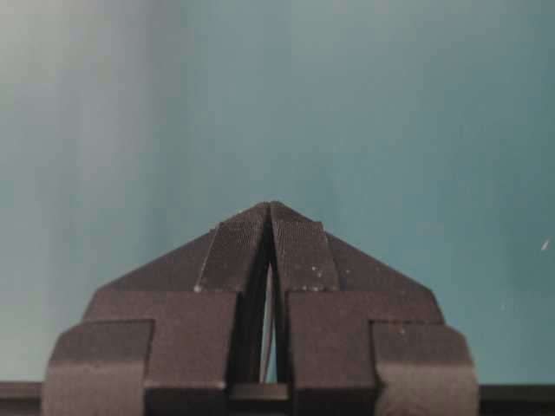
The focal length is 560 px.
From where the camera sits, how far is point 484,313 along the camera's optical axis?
0.886 feet

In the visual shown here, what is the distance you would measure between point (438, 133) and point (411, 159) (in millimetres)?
21

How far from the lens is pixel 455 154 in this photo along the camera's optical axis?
0.293 metres

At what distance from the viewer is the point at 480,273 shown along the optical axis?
275mm

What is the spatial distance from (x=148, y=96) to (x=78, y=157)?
5.2 centimetres

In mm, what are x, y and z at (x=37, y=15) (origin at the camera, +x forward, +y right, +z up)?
(332, -139, 118)

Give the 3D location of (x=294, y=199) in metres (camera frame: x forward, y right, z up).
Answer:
(0.293, 0.011, 0.008)

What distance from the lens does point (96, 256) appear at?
297 millimetres

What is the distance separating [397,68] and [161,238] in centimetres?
15.8

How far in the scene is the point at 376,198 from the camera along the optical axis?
0.289 m

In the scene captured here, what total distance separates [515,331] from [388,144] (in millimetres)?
112

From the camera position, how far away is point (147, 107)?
318 mm

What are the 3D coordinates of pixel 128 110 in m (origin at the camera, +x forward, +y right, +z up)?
(0.317, -0.082, 0.059)

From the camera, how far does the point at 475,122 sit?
29.7 centimetres

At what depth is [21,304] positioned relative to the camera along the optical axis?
0.294m

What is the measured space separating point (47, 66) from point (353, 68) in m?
0.176

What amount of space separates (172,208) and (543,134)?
196mm

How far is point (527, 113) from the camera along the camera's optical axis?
11.60 inches
